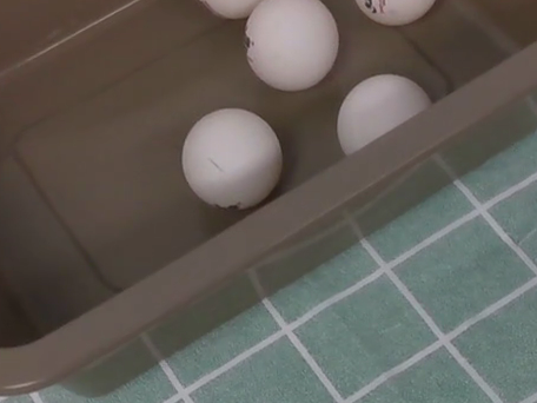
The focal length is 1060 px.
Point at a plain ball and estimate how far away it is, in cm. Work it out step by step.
Location: (289, 27)
Edge pixels: (246, 41), (338, 41)
Span in pixels = 338 − 246 = 92 px
Real span ≈ 3.9 cm
Depth = focal length × real span ÷ span in pixels = 1060 × 3.9 ÷ 92 = 44.9 cm
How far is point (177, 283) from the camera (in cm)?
32.9
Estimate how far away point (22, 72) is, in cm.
48.3
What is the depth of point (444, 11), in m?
0.485
